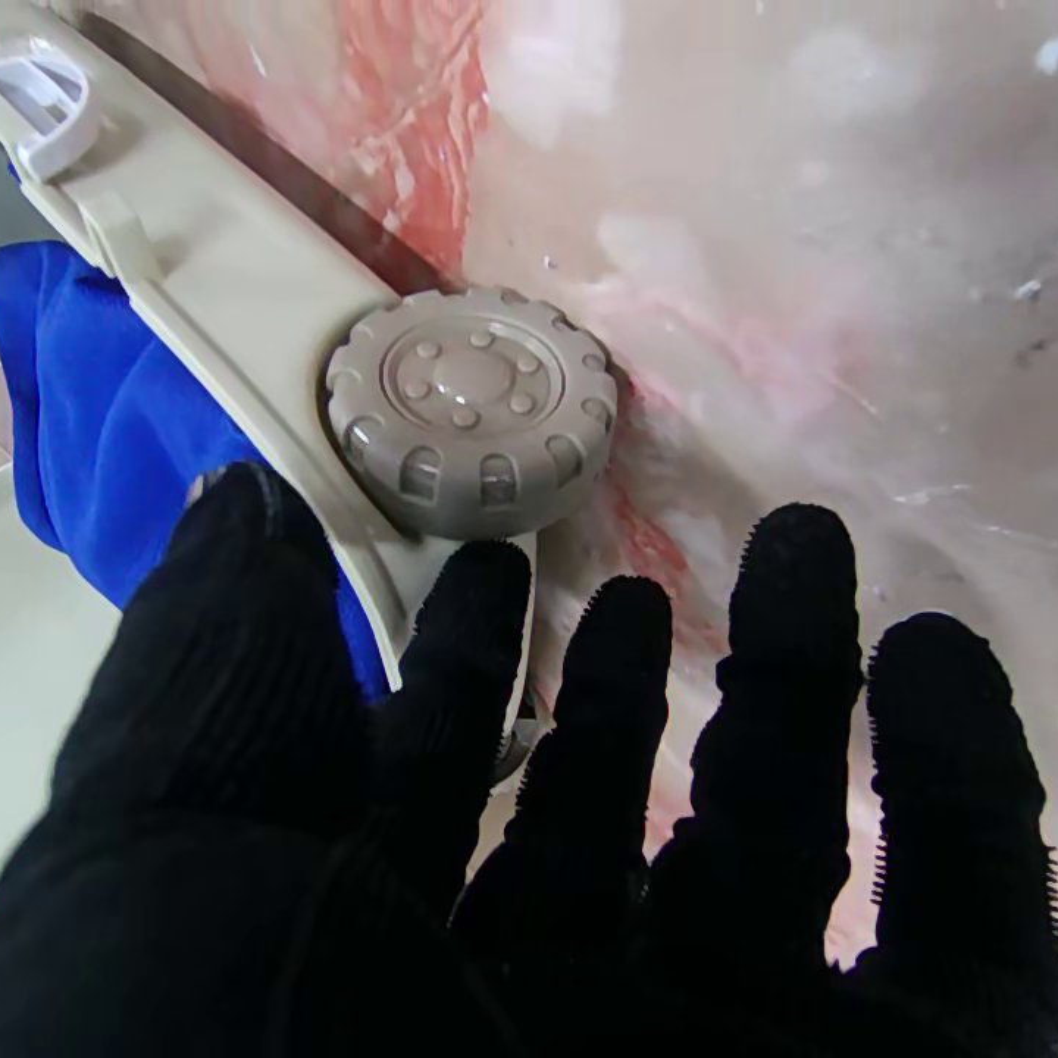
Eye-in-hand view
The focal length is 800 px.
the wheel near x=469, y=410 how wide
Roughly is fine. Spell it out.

Six centimetres.

